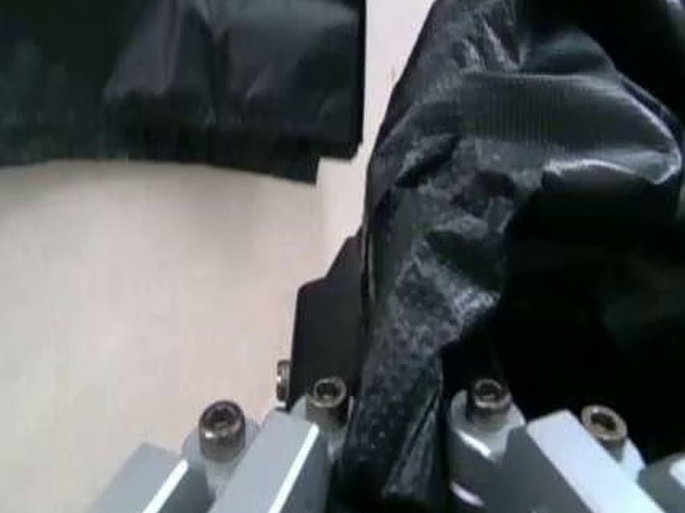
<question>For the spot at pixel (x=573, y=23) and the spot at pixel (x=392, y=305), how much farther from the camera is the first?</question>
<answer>3.9 cm</answer>
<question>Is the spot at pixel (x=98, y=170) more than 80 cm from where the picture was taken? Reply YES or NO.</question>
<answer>NO</answer>
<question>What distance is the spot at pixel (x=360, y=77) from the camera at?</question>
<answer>34.9 cm</answer>
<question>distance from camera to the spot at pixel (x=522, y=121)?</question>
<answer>11.7 cm</answer>
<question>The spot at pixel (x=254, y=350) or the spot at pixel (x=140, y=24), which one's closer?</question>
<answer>the spot at pixel (x=140, y=24)</answer>
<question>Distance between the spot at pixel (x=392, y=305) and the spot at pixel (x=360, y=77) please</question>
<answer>26.7 cm</answer>
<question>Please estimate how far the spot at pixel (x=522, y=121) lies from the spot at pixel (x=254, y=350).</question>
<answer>32.4 cm</answer>
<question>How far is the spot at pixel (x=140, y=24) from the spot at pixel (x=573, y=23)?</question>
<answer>26.4 cm</answer>
